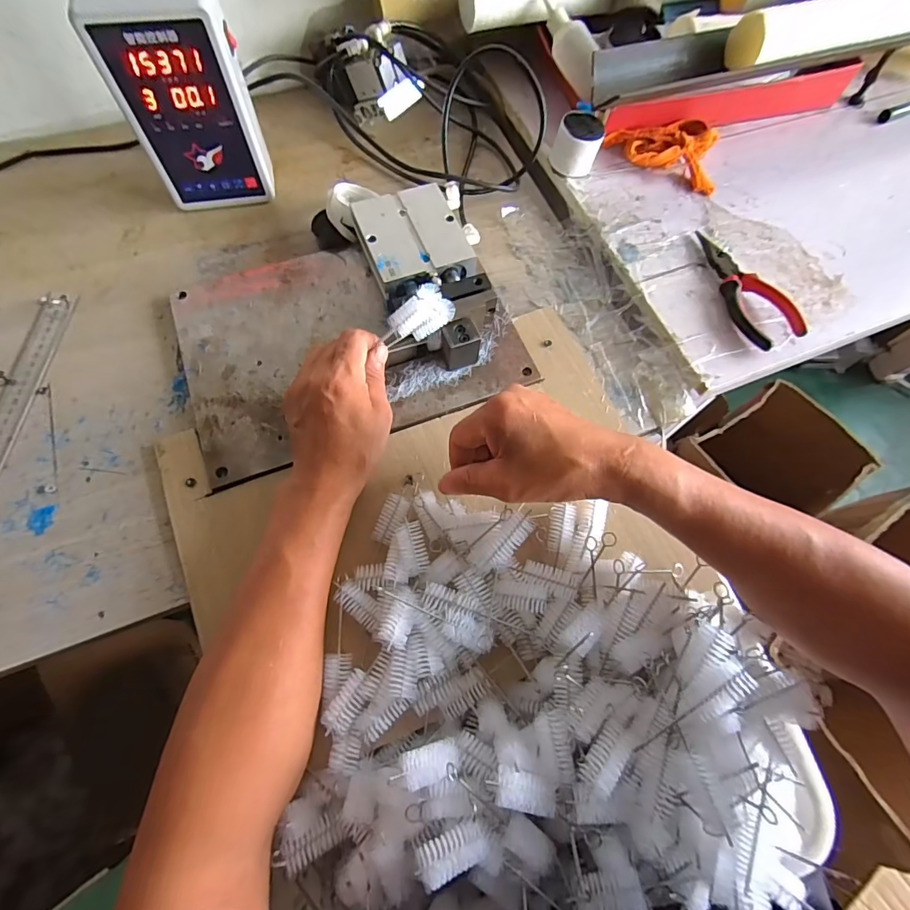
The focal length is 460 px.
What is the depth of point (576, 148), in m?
0.501
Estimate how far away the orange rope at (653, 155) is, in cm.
55.3
